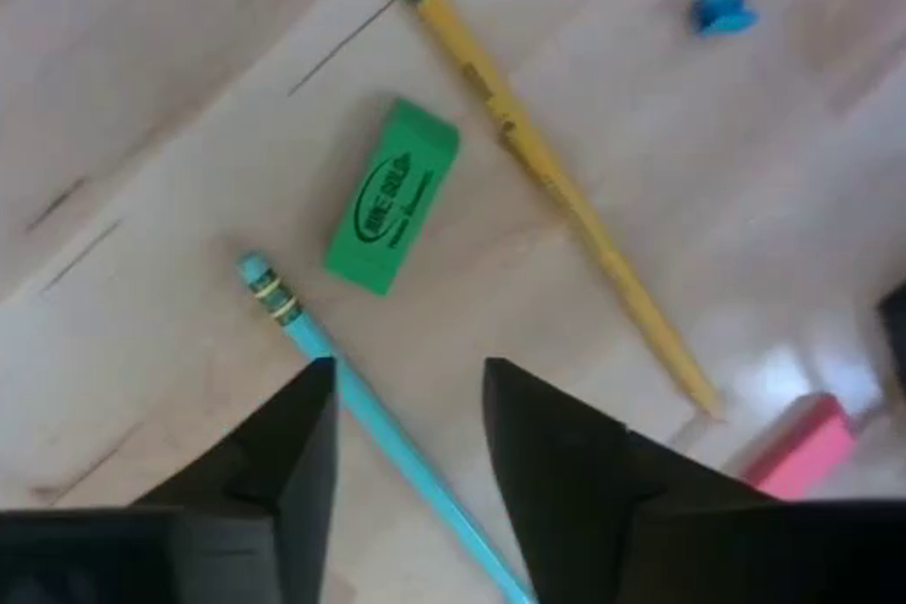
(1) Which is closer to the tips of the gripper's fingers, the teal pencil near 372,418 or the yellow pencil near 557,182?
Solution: teal pencil
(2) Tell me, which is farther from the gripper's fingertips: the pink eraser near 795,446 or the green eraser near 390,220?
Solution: pink eraser
